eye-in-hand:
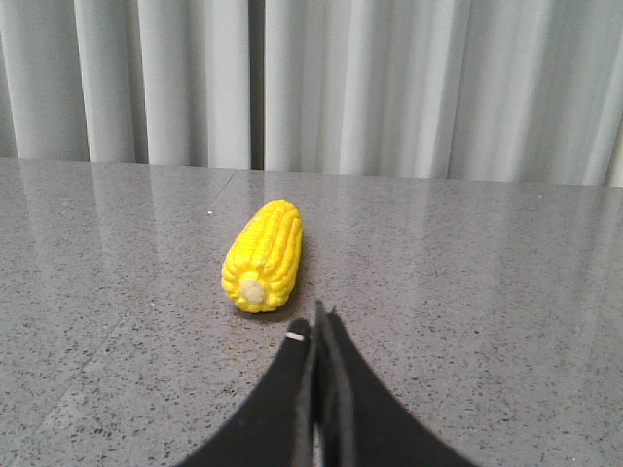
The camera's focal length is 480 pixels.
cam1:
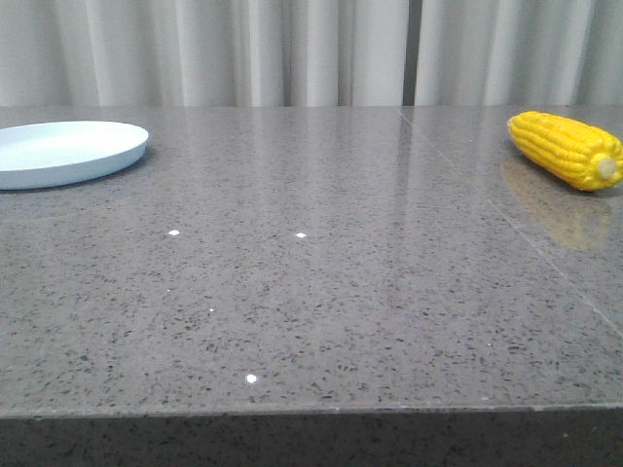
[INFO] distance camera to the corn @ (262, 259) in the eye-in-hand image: 310 mm
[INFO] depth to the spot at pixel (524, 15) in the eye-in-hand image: 634 mm
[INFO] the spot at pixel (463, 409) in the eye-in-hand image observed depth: 251 mm
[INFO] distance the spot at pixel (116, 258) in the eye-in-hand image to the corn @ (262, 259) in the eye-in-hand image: 164 mm
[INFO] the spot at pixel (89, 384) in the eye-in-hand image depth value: 259 mm
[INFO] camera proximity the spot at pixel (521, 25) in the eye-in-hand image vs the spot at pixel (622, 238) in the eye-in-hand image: The spot at pixel (622, 238) in the eye-in-hand image
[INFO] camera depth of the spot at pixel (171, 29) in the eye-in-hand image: 677 mm
